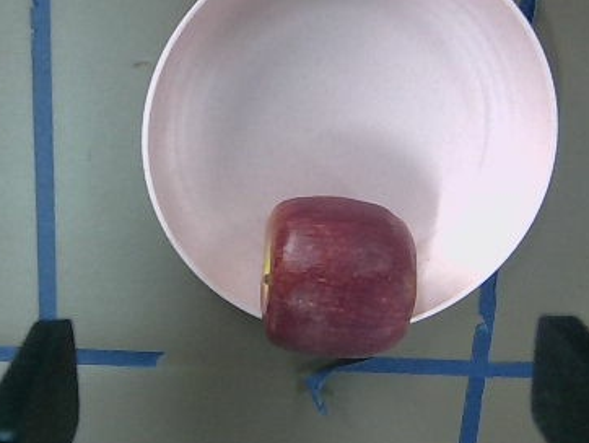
distance from the plate at (x=363, y=92) to the spot at (x=521, y=131) is roughly 79 millimeters
Between the spot at (x=547, y=432) and the spot at (x=521, y=131), the nearer to the camera turns out to be the spot at (x=547, y=432).
From the lens, the plate at (x=363, y=92) is about 379 millimeters away.
The spot at (x=357, y=44) sits 370 millimeters from the camera.
A straight line from the spot at (x=547, y=432) to the spot at (x=404, y=26) would be 257 millimeters long.
Relative to the camera, the spot at (x=266, y=179) sits at a depth of 392 millimeters.
